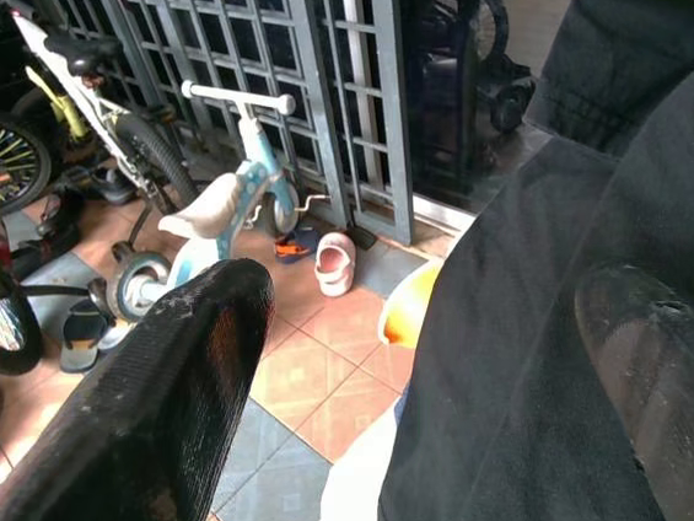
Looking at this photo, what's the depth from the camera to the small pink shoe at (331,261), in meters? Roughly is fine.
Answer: Its depth is about 1.19 m.
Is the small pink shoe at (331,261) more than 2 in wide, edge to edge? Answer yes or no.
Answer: yes
